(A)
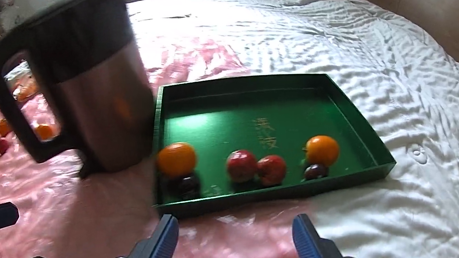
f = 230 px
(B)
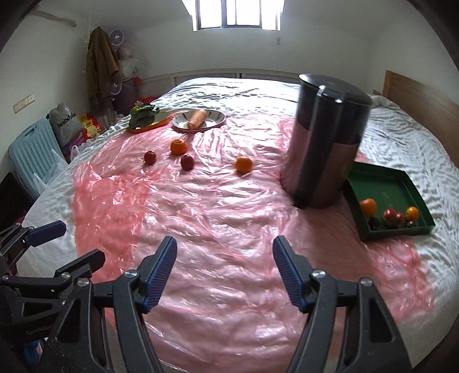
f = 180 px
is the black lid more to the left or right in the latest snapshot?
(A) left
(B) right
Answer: B
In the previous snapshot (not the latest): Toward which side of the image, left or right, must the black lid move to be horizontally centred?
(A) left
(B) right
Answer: B
